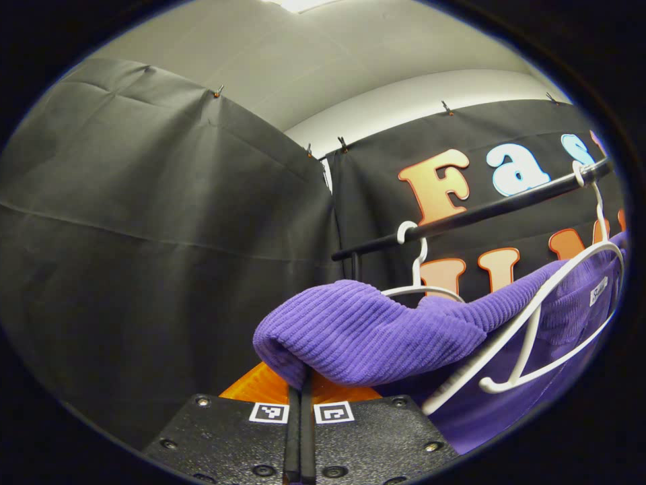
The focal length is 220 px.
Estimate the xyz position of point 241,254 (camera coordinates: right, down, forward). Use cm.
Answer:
(-19.3, 3.4, 48.7)

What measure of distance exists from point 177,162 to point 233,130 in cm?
25.4

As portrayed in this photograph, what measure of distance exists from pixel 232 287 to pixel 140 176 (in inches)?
13.64

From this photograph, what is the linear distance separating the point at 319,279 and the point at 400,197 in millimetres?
433

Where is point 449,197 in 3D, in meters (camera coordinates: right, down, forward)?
(0.413, -0.164, 0.601)

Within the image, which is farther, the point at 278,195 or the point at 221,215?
the point at 278,195

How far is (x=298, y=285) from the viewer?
616 mm

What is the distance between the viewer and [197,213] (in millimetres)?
410

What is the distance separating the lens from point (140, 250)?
0.29 meters

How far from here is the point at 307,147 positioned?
1.00m

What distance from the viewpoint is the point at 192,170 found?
1.355 ft

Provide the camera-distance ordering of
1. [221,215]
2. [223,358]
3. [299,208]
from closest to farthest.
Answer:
[223,358] < [221,215] < [299,208]

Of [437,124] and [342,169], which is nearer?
[437,124]

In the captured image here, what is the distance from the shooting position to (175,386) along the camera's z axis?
0.24m

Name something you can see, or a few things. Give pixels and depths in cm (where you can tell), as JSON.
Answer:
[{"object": "white hanger", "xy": [535, 316]}, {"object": "black rail", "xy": [478, 212], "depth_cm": 18.6}, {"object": "purple garment", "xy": [371, 333]}]

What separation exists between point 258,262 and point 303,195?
37.6cm

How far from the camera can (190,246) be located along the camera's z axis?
1.251ft

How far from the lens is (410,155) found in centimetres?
72.8
